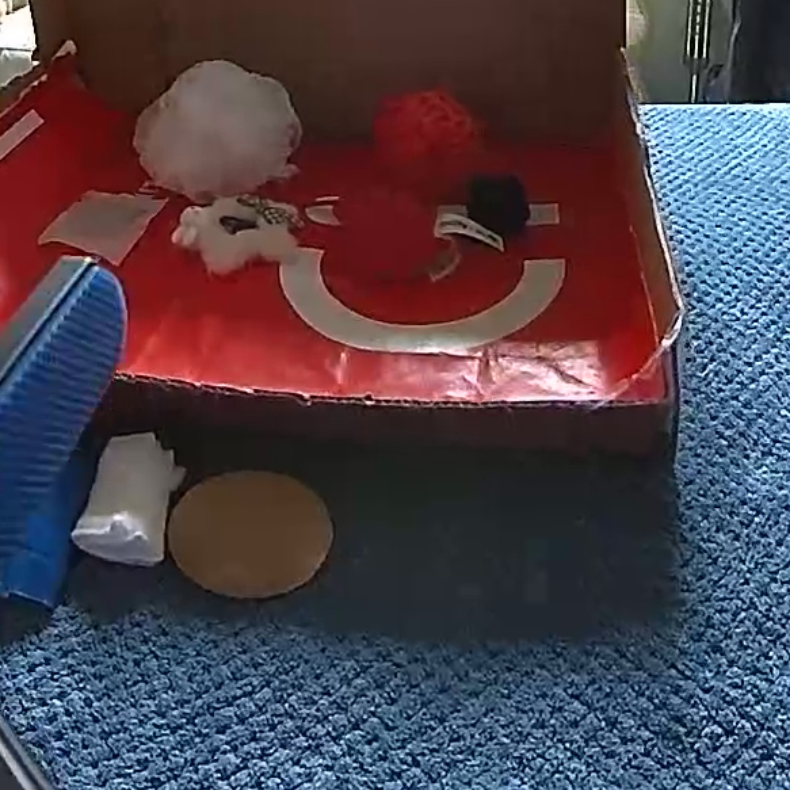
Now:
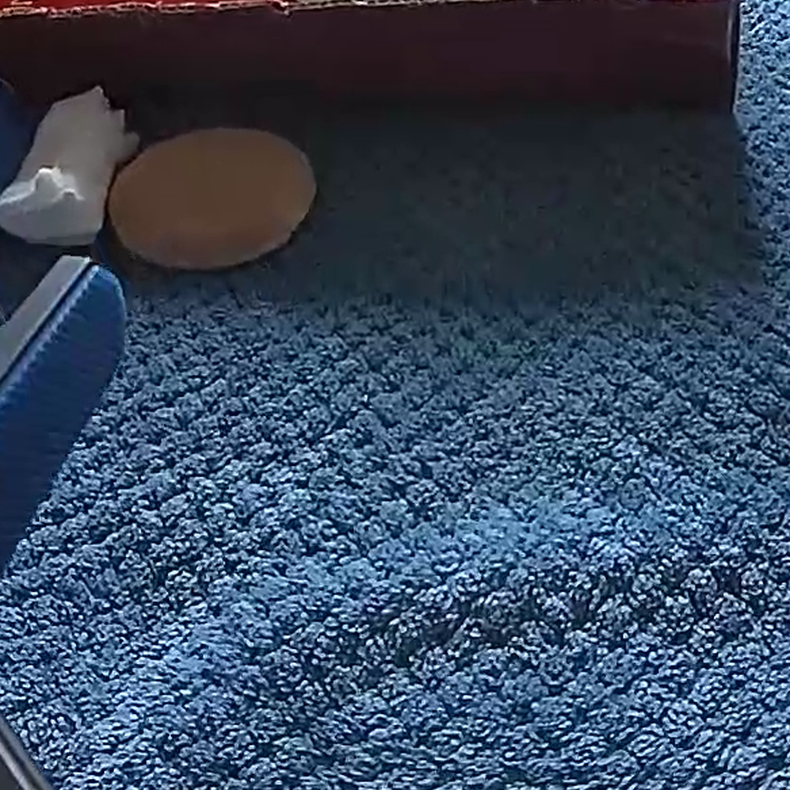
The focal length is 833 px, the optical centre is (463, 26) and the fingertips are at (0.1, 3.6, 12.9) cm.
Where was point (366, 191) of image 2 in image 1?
[371, 539]
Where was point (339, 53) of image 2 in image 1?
[351, 428]
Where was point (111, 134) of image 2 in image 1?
[164, 472]
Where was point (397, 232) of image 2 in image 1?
[395, 578]
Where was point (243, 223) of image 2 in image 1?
[278, 569]
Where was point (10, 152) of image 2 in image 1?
[78, 483]
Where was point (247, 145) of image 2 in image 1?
[277, 494]
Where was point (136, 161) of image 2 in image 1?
[186, 495]
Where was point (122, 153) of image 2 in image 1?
[174, 486]
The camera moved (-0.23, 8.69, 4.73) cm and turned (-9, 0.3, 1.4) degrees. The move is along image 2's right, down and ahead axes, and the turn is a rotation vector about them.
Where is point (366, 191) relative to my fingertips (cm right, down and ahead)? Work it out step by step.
Match in image 1: (371, 539)
Lens distortion: too large to triangulate
Depth: about 21.2 cm
Right of the camera = (x - centre x) * depth / focal length = (366 - 463) * 21.2 / 833 = -2.5 cm
Down from the camera = (y - centre y) * depth / focal length = (191 - 26) * 21.2 / 833 = 4.2 cm
From the fingertips = (right, down, depth) - fingertips = (-2.5, 4.2, 21.2) - (0.1, 3.6, 12.9) = (-2.6, 0.6, 8.3) cm
If I closed now, would that point be between the fingertips? no
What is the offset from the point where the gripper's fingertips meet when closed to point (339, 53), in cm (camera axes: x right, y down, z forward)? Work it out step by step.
Match in image 1: (351, 428)
Lens distortion: too large to triangulate
Depth: about 22.6 cm
Right of the camera = (x - centre x) * depth / focal length = (339 - 463) * 22.6 / 833 = -3.4 cm
Down from the camera = (y - centre y) * depth / focal length = (53 - 26) * 22.6 / 833 = 0.7 cm
From the fingertips = (right, down, depth) - fingertips = (-3.4, 0.7, 22.6) - (0.1, 3.6, 12.9) = (-3.5, -2.9, 9.7) cm
If I closed now, would that point be between the fingertips? no
